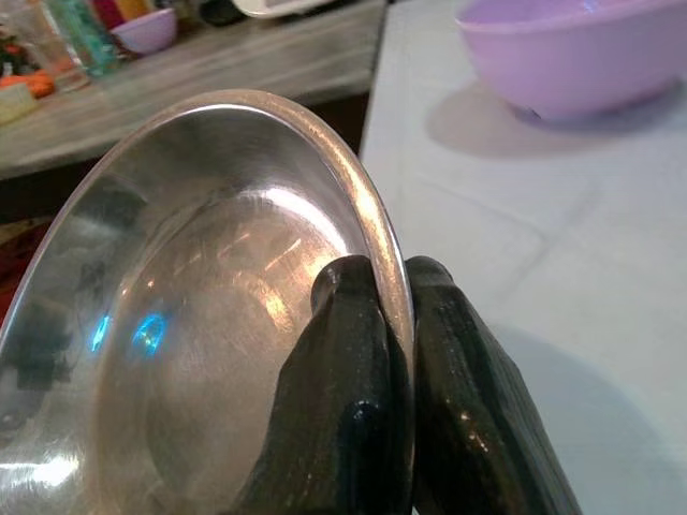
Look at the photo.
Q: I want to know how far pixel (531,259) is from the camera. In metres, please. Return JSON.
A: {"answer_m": 0.183}
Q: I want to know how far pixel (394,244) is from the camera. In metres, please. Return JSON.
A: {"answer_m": 0.077}
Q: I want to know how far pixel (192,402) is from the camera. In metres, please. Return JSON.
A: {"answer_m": 0.141}
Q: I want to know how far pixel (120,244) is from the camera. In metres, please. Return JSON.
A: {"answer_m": 0.168}
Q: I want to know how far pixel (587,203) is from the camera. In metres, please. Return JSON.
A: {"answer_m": 0.201}
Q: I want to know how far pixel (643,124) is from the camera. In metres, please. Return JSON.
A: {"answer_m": 0.235}
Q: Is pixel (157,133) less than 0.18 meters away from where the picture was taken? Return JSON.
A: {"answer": true}
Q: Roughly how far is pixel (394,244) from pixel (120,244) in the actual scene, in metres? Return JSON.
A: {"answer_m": 0.131}
